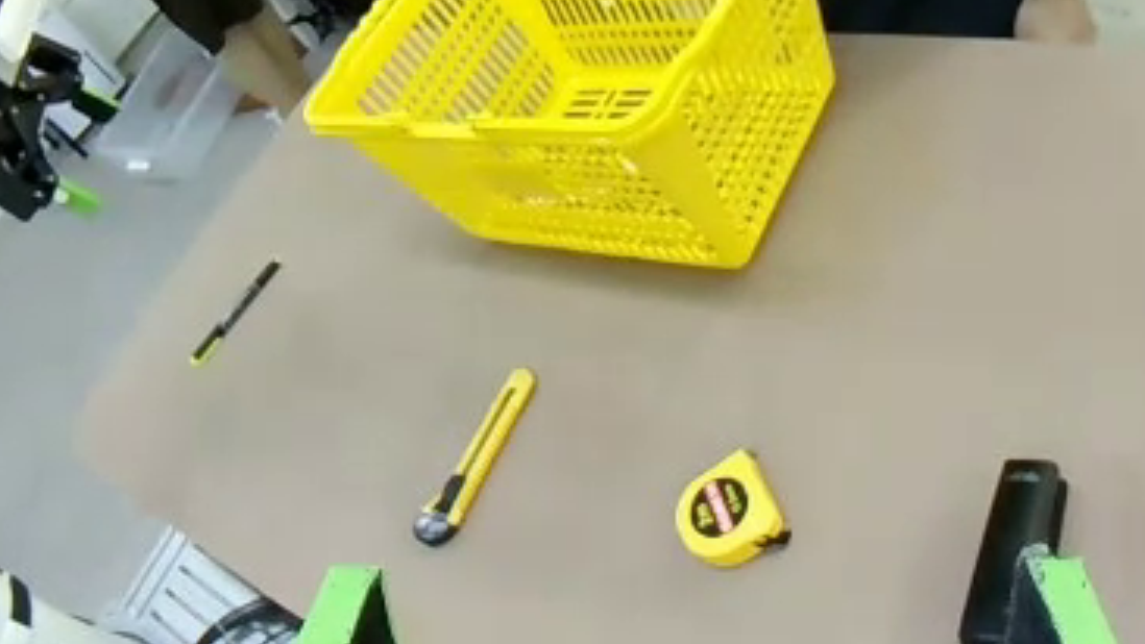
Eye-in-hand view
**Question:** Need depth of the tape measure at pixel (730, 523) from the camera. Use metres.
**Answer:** ~0.649 metres.

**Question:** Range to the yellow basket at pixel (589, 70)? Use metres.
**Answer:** ~1.010 metres.

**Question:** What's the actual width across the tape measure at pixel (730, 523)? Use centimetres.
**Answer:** ~6.0 centimetres.

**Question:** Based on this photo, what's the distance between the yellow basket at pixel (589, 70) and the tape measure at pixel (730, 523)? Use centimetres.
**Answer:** ~49.4 centimetres.

